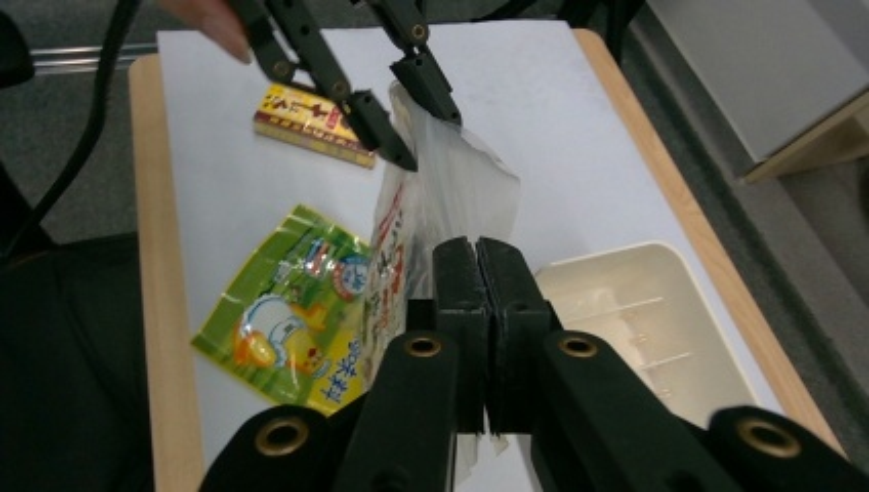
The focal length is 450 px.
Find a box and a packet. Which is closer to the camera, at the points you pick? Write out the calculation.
Box: pixel (624, 294), depth: about 41.7 cm
Packet: pixel (275, 335), depth: about 34.0 cm
Compare the depths: 34.0 < 41.7
Closer to the camera: packet
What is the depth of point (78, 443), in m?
0.374
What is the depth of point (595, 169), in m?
0.502
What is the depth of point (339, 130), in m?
0.429
